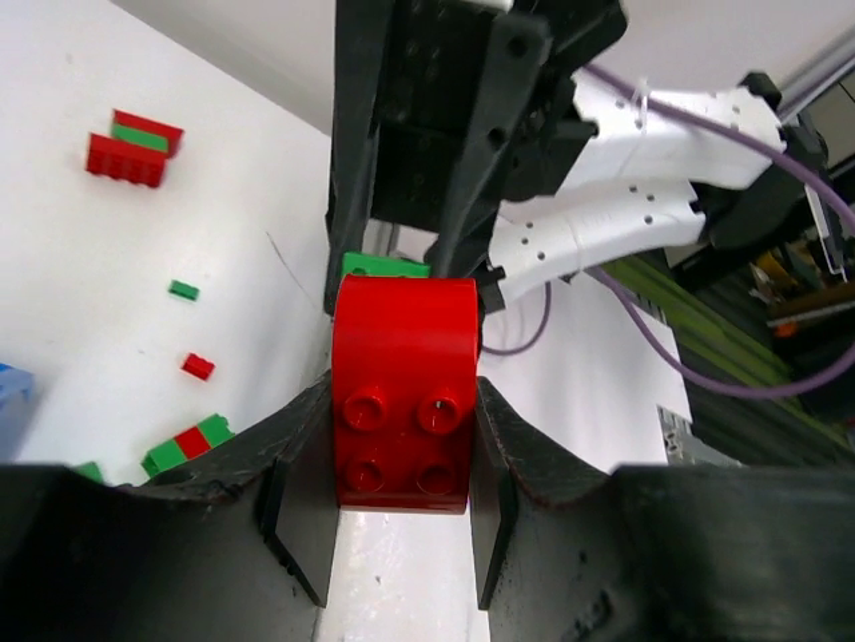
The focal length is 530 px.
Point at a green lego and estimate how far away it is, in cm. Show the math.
Position in the image: (164, 455)
Opposite edges: (143, 467), (180, 449)
Size in pixels = sqrt((180 - 143)^2 + (467 - 449)^2) = 41 px
True size ≈ 3.1 cm
Depth = focal length * true size / size in pixels = 530 * 3.1 / 41 = 40.1 cm
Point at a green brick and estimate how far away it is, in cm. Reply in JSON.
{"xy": [120, 133], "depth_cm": 48.8}
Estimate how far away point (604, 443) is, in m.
0.73
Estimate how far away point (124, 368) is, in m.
0.42
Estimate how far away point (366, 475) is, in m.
0.12
